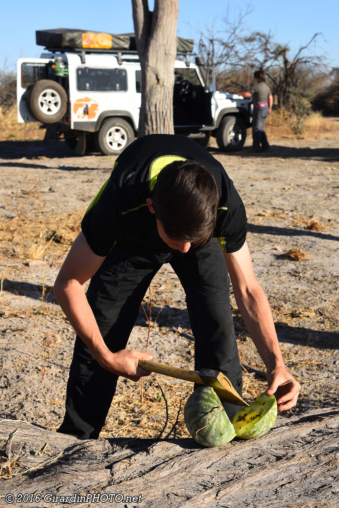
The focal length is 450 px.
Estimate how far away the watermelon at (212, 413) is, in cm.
206.8
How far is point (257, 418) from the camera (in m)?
2.090
